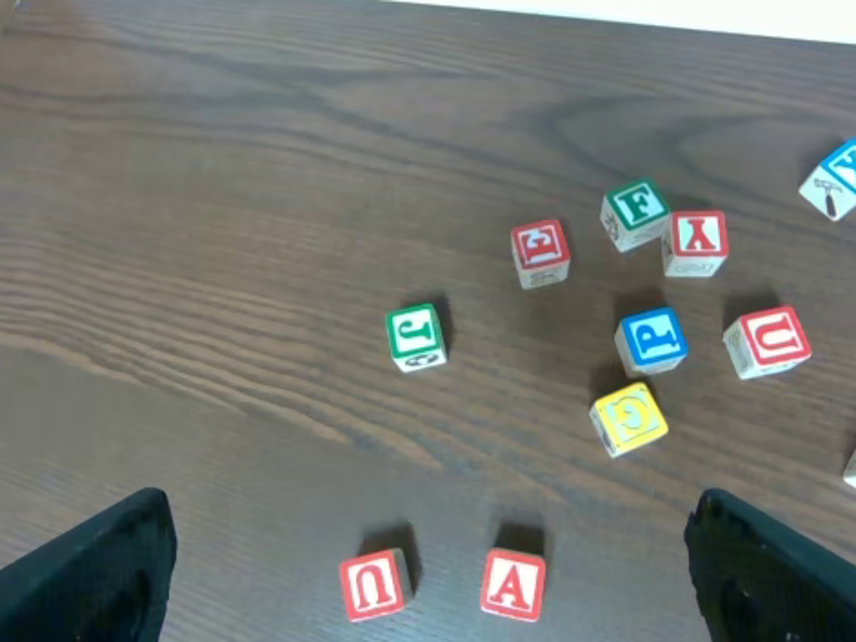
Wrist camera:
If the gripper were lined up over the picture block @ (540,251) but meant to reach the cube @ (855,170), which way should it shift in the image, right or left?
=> right
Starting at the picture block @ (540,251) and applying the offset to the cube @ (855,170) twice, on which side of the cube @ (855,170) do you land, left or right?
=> right
